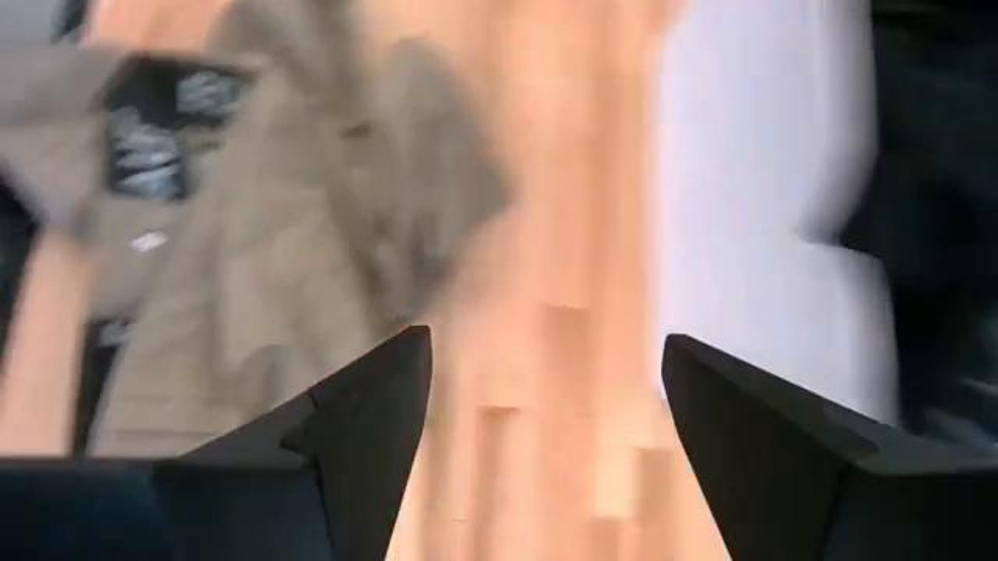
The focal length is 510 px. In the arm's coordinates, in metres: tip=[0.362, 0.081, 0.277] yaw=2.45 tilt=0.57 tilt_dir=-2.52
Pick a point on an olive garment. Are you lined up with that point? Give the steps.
Olive garment: at (292, 267)
Spot straight below the gripper: (452, 377)
Gap right in the picture ~ -0.111 m
Gap up in the picture ~ 0.072 m
Picture right, in the arm's axes = (cos(yaw), sin(yaw)) = (cos(2.45), sin(2.45)) = (-0.770, 0.638)
Picture up, in the arm's axes = (-sin(yaw), cos(yaw)) = (-0.638, -0.770)
Move = gap right * picture right + gap up * picture up = -0.111 * (-0.770, 0.638) + 0.072 * (-0.638, -0.770) = (0.040, -0.126) m
Target = tip + move = (0.362, 0.081) + (0.040, -0.126) = (0.402, -0.045) m
Distance to move = sqrt(0.040**2 + (-0.126)**2) = 0.132 m
Lined up (within 0.02 m)? 0.132 >= 0.02, so no
